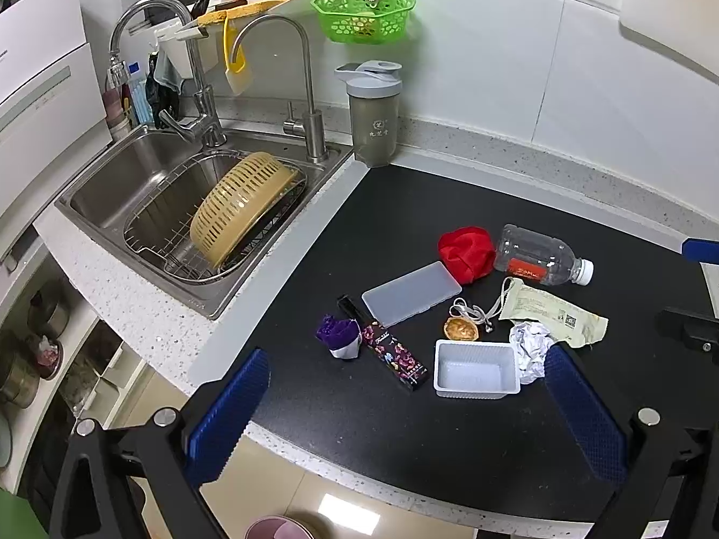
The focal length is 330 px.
> which way does the beige packet need to move to get to the grey shaker cup? left or right?
left
> If the yellow colander stays put, which way does the beige packet go to reach it, right or left?
left
> Given the location of the flat translucent lid at (411,293), what camera-frame translation (left/right, up/down, forward/back) would bring the yellow colander at (244,224) to it? I need it in cm. Use signs: + is left and down and forward.
[-21.5, 8.2, -1.7]
> From the camera's point of view, does the dark wrapper at (391,356) need to move closer or farther to get to the grey shaker cup?
farther
> Would you say the red cloth at (467,252) is wider than 12 centimetres? Return a boolean.
False
